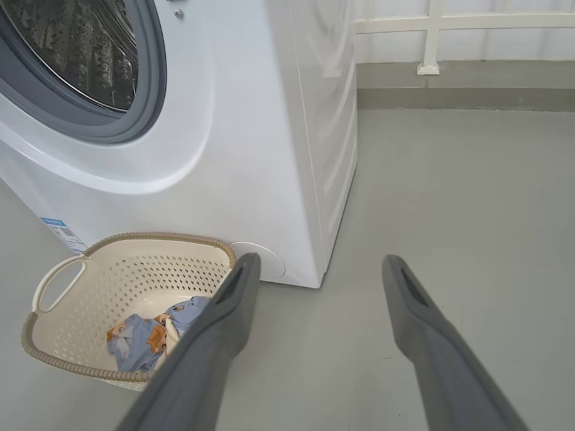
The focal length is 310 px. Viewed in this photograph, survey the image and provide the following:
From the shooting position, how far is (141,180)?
1.575 feet

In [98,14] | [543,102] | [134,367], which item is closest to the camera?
[134,367]

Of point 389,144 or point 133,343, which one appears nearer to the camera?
point 133,343

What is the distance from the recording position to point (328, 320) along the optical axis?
484 mm

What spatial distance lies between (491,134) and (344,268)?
1.829 feet

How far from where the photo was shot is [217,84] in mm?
307

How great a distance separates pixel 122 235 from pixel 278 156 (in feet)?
1.122

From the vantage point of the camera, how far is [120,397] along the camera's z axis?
0.476 m

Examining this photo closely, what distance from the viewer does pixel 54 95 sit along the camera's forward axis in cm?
47.2

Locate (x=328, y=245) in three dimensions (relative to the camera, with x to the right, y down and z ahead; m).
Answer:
(0.070, 0.053, 0.526)

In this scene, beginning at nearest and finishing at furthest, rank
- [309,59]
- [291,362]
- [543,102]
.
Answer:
1. [309,59]
2. [291,362]
3. [543,102]

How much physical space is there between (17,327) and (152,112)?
0.554 metres

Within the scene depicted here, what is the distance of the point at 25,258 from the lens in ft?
2.510

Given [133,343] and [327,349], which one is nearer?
[327,349]

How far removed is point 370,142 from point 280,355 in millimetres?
600

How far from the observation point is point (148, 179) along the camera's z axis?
0.472m

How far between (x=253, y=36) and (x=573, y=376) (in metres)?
0.534

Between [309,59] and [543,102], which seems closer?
[309,59]

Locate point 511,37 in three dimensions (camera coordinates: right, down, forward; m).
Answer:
(0.670, -0.535, 0.847)

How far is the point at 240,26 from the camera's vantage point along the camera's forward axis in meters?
0.260

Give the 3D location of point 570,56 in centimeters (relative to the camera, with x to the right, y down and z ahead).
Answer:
(85.5, -48.2, 83.2)

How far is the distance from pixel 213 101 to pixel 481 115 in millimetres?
815

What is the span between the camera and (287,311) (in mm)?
512
